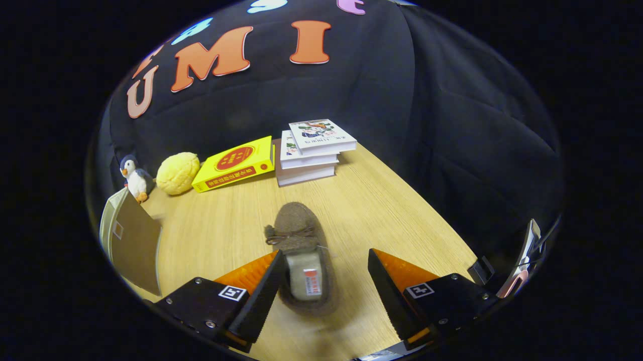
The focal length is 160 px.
In this image, the depth of the bench at (220,225) is roughly 12 inches.
The range offset of the spot at (364,118) beyond the spot at (294,97) is 6 inches.
Going straight from the spot at (325,194) to the bench at (220,225) covers 10 inches.
